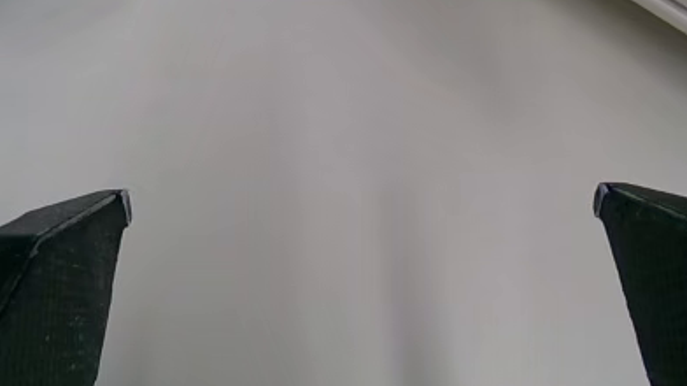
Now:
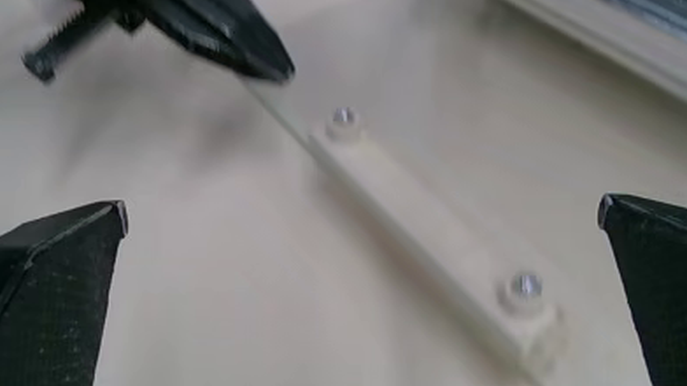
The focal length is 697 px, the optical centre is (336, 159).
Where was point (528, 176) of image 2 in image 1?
[416, 43]
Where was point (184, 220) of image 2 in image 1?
[54, 75]
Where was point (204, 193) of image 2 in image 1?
[77, 49]
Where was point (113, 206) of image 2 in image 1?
on the gripper
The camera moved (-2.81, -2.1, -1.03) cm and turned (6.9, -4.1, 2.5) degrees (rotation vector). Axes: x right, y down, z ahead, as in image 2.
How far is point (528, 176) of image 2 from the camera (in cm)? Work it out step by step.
In image 1: (416, 43)
Lens distortion: small
Without the rotation = (416, 43) rotated by (-6.9, 4.1, -2.5) degrees = (462, 123)
Parallax in x = 462 − 528 = -66 px
Pixels from centre = 462 − 336 = 126 px
Depth = (focal length × move right − pixels from centre × move ahead) ÷ parallax = (697 × (-2.81) − 126 × (-1.03)) ÷ (-66) = (-1958.57 − (-129.78)) ÷ (-66) = -1828.79 ÷ (-66) = 27.7 cm
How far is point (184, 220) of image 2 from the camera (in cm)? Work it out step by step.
In image 1: (54, 75)
Lens distortion: small
Without the rotation = (54, 75) rotated by (-6.9, 4.1, -2.5) degrees = (111, 171)
Parallax in x = 111 − 184 = -73 px
Pixels from centre = 111 − 336 = -225 px
Depth = (focal length × move right − pixels from centre × move ahead) ÷ parallax = (697 × (-2.81) − (-225) × (-1.03)) ÷ (-73) = (-1958.57 − 231.75) ÷ (-73) = -2190.32 ÷ (-73) = 30.0 cm
